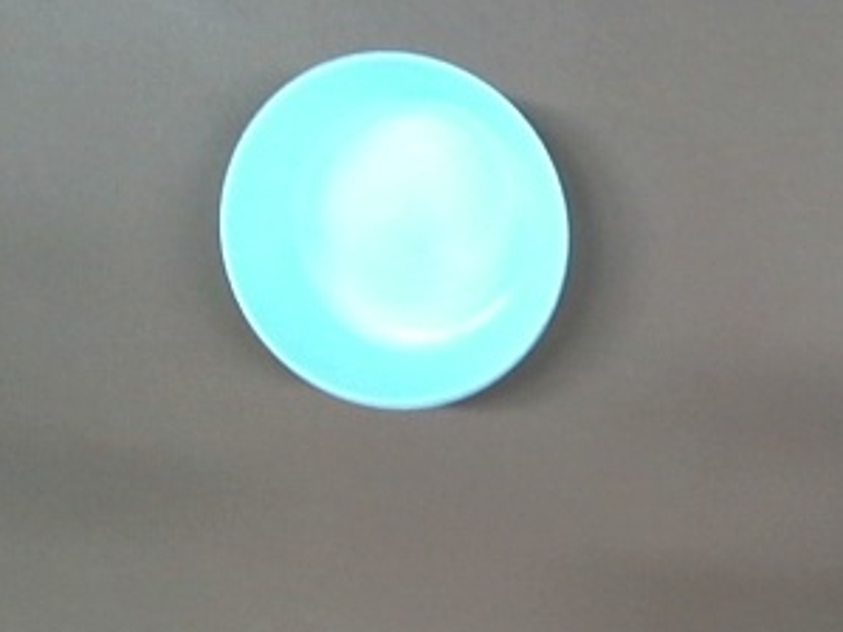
1. Do you know how wide the blue bowl is? No need to be exact. Tell me briefly.
It's about 121 millimeters across.
